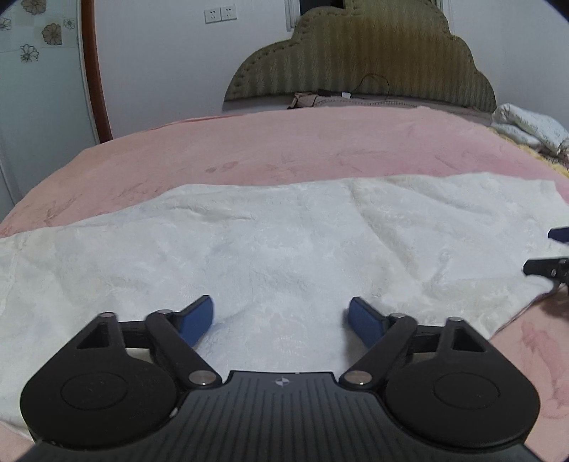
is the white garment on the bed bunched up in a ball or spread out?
spread out flat
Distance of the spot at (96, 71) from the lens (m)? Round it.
approx. 1.07 metres
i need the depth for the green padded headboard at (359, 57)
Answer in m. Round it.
approx. 1.16 metres
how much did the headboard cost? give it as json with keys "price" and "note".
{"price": null, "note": "can't tell the price from a photo"}
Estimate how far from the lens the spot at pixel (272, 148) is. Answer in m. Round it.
approx. 0.40 metres
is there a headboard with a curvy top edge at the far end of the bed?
yes, the headboard at the back has a wavy, curved top.
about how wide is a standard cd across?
a standard cd is about 12 centimetres across.
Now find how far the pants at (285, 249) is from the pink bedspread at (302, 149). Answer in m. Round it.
approx. 0.25 metres
